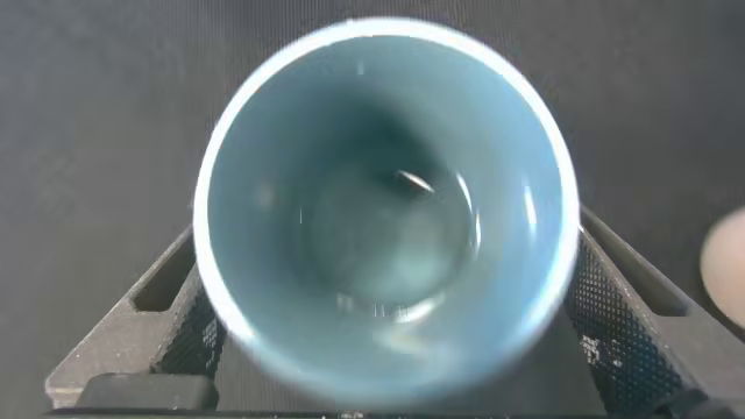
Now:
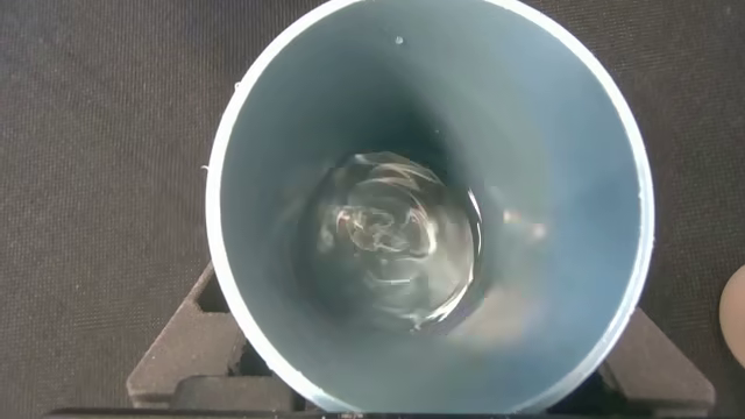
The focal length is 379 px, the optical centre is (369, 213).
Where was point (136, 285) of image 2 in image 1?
[163, 232]
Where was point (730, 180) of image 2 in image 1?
[724, 140]
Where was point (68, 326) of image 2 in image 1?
[100, 268]
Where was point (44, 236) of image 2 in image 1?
[75, 186]
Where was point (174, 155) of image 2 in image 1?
[195, 110]
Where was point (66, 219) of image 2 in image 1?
[95, 169]
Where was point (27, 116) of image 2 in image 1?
[53, 72]
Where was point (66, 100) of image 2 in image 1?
[91, 56]
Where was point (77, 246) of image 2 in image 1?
[106, 194]
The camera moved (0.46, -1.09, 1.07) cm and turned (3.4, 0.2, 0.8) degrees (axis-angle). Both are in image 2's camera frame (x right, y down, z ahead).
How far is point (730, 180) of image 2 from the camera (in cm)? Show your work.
In image 1: (724, 140)
Lens distortion: small
Corrected for the turn = (724, 140) rotated by (-3.4, -0.2, -0.8) degrees = (717, 158)
Shift in y = 158 - 180 = -22 px
Pixels from centre = 158 - 213 = -55 px
Depth = (focal length * move down - pixels from centre * move ahead) / shift = (379 * (-1.09) - (-55) * 1.07) / (-22) = (-413.11 - (-58.85)) / (-22) = -354.26 / (-22) = 16.1 cm
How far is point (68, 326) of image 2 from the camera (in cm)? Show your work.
In image 1: (100, 268)
Lens distortion: small
Corrected for the turn = (100, 268) rotated by (-3.4, -0.2, -0.8) degrees = (96, 295)
Shift in y = 295 - 326 = -31 px
Pixels from centre = 295 - 213 = 82 px
Depth = (focal length * move down - pixels from centre * move ahead) / shift = (379 * (-1.09) - 82 * 1.07) / (-31) = (-413.11 - 87.74) / (-31) = -500.85 / (-31) = 16.2 cm
